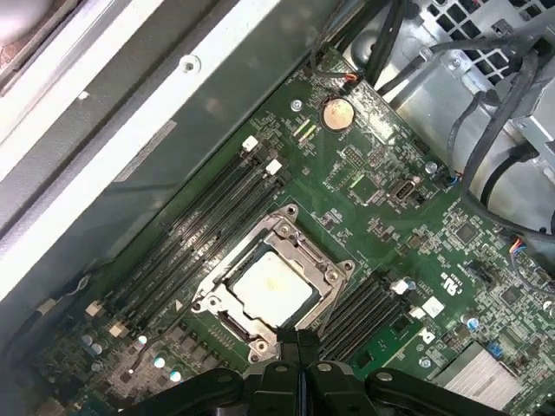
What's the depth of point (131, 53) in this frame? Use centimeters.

7.9 cm

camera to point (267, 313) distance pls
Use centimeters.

23.7 cm

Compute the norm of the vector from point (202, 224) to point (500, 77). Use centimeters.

22.4 cm

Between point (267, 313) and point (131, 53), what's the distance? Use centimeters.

19.3 cm

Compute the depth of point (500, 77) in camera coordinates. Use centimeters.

22.7 cm

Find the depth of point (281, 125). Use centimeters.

23.1 cm

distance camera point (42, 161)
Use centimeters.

8.1 cm

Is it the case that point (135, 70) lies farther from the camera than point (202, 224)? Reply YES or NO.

NO

